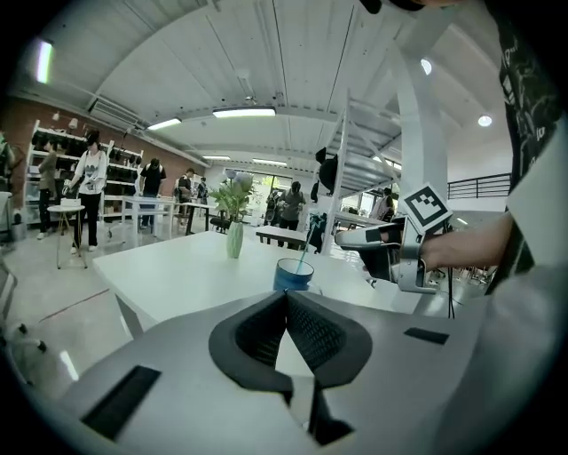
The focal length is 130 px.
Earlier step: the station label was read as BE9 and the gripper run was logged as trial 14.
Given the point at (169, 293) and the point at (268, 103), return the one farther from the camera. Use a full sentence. Between the point at (268, 103) and the point at (169, 293), the one that lies farther from the camera is the point at (268, 103).
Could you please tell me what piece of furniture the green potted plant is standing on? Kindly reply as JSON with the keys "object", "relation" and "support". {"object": "green potted plant", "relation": "on", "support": "white table"}
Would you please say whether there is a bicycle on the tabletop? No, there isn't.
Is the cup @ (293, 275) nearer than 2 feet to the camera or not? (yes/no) Yes.
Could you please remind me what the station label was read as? It was BE9.
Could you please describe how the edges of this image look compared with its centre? Dark and curved, with fisheye distortion.
